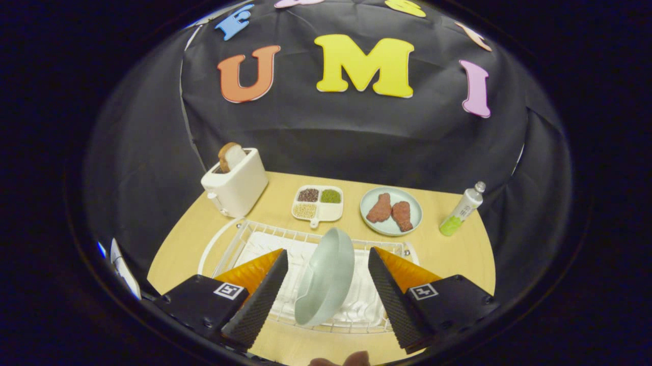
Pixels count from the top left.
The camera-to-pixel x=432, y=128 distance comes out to 52.1 cm.
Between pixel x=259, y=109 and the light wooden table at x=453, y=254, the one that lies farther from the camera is pixel x=259, y=109.
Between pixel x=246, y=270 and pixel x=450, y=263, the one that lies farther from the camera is pixel x=450, y=263.
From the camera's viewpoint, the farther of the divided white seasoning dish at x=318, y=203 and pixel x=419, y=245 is the divided white seasoning dish at x=318, y=203.
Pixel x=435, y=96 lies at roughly 42.7 cm from the camera.
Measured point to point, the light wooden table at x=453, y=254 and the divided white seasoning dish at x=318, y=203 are 47.8 cm apart.
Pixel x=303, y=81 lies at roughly 47.6 cm from the camera.
